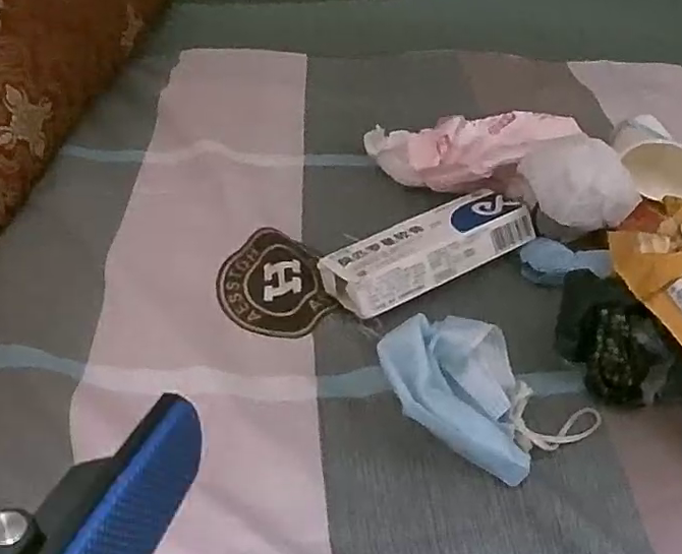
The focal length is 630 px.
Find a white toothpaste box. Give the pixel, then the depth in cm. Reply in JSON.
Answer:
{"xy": [430, 255], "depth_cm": 35.5}

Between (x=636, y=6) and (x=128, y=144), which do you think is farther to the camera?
(x=636, y=6)

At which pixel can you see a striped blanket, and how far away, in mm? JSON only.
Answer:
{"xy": [226, 550], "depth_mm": 256}

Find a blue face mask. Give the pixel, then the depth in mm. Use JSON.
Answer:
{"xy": [460, 387], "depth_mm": 285}

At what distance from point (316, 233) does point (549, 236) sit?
0.150 meters

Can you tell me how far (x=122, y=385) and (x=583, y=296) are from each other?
24.5cm

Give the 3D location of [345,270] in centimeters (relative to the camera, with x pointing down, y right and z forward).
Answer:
(-0.3, 0.2, 34.8)

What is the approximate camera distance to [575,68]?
600 millimetres

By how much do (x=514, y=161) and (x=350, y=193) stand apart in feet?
0.382

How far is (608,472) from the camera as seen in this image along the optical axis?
0.281 m

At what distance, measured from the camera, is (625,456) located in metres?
0.286

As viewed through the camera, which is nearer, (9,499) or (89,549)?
(89,549)

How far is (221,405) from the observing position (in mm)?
313

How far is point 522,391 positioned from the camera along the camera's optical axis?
28.8cm

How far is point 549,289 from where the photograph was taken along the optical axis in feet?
1.228

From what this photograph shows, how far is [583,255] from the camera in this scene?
35.8cm

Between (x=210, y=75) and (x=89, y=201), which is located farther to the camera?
(x=210, y=75)

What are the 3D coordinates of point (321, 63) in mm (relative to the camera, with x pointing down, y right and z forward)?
(-205, -23, 582)

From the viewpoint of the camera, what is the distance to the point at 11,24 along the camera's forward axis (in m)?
0.391

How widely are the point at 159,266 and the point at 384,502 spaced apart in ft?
0.659
